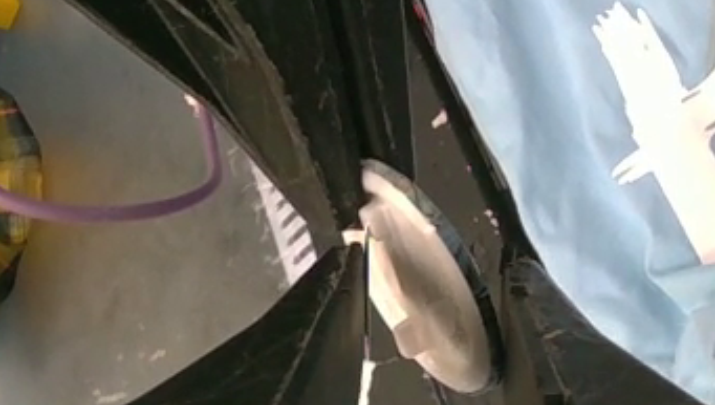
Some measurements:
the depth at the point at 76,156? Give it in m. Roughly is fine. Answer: 0.66 m
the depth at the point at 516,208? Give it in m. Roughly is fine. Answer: 0.37 m
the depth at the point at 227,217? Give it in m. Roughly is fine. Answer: 0.52 m
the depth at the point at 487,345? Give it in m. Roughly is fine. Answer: 0.14 m
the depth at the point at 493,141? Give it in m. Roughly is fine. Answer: 0.36 m
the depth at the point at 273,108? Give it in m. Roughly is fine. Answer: 0.13 m
